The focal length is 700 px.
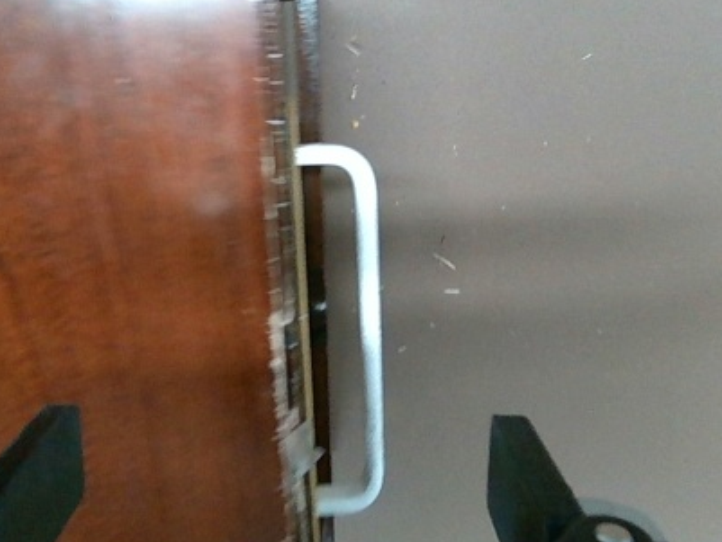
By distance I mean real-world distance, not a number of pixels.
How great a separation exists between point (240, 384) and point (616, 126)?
0.987 feet

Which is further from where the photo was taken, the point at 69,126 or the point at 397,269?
the point at 397,269

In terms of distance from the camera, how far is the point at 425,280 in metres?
0.454

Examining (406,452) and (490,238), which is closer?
(490,238)

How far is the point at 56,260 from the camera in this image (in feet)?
0.751

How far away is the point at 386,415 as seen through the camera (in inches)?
18.86

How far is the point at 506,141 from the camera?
433 millimetres

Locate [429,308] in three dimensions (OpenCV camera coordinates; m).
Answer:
(0.043, 0.024, 0.460)

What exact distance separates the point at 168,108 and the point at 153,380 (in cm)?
9.5

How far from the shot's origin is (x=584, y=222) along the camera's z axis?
0.451 m

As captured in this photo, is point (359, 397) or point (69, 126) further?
point (359, 397)

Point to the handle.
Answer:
(362, 323)

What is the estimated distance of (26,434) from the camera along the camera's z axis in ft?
0.442

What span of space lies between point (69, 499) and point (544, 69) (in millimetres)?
368

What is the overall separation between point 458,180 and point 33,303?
0.276m

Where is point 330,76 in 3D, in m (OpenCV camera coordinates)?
(-0.019, -0.117, 0.413)

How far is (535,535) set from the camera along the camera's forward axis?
0.124 metres

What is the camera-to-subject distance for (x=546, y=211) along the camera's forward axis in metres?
0.447
